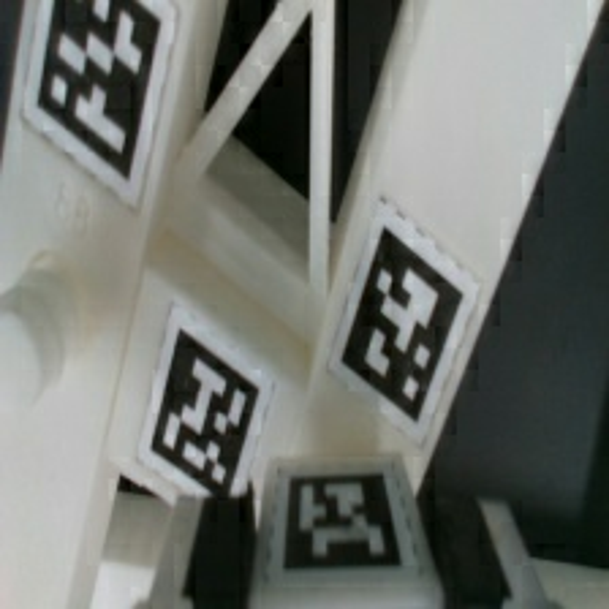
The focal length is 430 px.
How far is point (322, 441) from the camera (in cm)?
10.0
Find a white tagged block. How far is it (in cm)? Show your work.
Position in the image: (409, 308)
Opposite edges: (348, 305), (459, 342)
Apparent size = sqrt((459 - 348)^2 + (342 - 305)^2) = 117 px
Physical size ≈ 2.5 cm
Distance from the camera = focal length * physical size / apparent size = 430 * 2.5 / 117 = 9.2 cm
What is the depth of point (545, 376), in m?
0.205
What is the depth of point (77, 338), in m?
0.094
